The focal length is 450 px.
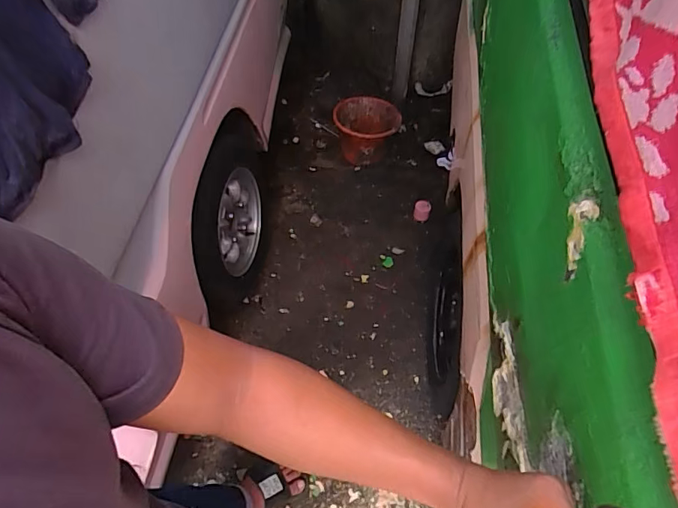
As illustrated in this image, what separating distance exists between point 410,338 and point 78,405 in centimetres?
126.7

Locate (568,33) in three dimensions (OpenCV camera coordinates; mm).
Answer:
(273, -263, 531)

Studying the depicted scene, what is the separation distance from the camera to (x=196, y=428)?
351 millimetres

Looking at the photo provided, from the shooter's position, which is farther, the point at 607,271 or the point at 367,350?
the point at 367,350

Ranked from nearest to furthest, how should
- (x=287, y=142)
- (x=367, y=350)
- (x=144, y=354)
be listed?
(x=144, y=354) < (x=367, y=350) < (x=287, y=142)

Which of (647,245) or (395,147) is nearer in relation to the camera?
(647,245)

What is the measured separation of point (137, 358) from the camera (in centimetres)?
28.4

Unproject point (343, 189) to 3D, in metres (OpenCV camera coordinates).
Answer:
(0.020, -0.252, 1.764)

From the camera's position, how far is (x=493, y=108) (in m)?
0.821

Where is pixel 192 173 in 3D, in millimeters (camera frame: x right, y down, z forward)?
(-335, -185, 1050)

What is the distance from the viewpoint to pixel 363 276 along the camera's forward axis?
1.556 meters

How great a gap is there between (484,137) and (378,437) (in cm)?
64.9

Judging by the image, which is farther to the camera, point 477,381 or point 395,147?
point 395,147

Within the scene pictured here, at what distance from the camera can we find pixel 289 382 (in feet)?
1.278

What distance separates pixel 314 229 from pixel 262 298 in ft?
1.069

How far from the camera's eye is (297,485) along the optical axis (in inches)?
47.33

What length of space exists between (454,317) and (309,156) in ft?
2.924

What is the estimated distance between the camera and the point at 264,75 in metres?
1.346

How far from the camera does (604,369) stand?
1.213 feet

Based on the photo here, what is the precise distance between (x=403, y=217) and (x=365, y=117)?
44.5 cm

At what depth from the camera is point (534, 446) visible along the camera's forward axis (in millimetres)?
469

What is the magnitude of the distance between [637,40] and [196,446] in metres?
1.332

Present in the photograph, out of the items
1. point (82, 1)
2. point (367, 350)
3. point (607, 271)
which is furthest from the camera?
point (367, 350)
